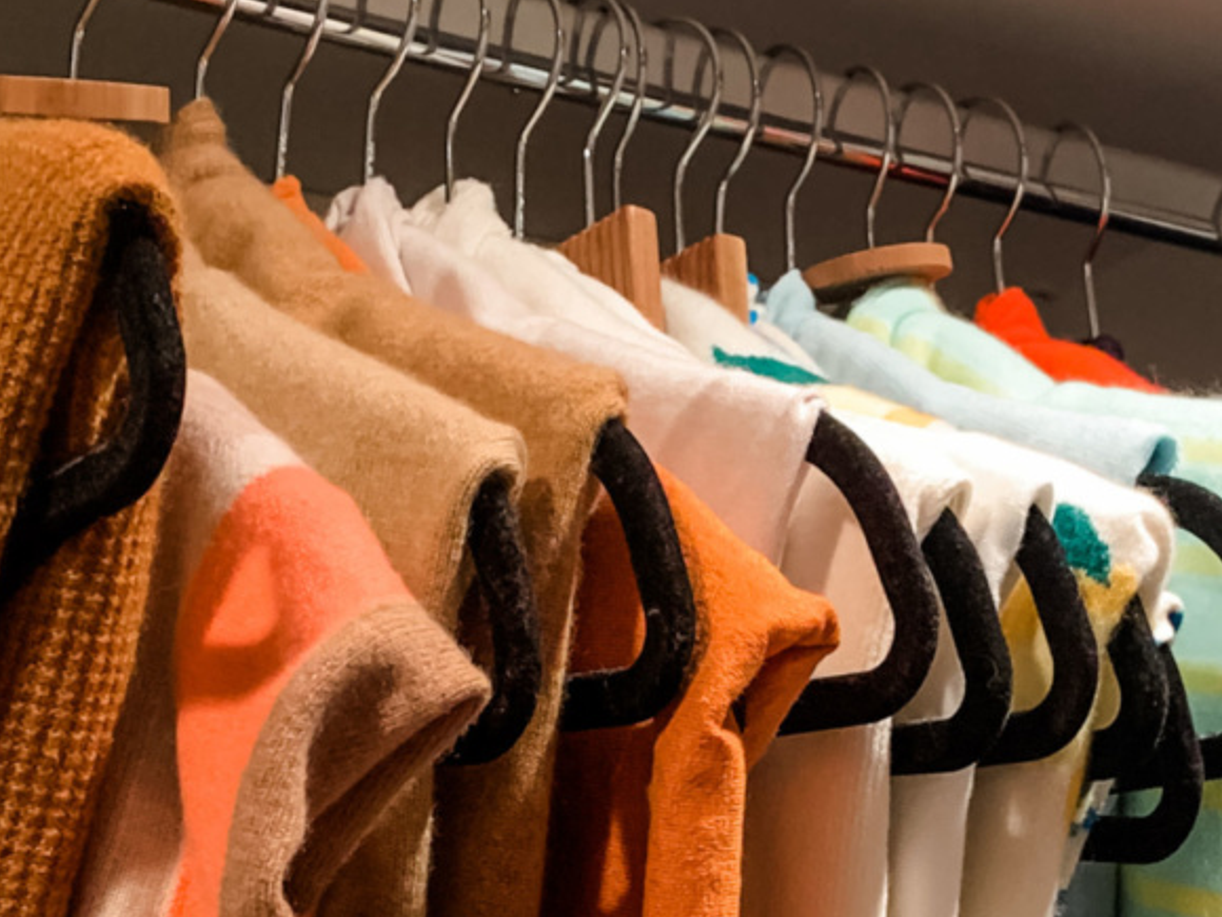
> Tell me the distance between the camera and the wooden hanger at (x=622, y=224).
106.0 cm
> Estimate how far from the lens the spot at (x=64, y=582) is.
77.7 cm
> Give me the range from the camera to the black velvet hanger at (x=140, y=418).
76.6 cm
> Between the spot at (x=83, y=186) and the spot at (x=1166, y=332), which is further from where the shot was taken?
the spot at (x=1166, y=332)
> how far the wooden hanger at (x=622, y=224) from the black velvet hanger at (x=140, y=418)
33.0 cm
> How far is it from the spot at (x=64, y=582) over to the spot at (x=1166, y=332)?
81.7 cm
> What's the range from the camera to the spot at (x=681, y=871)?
84.0 cm
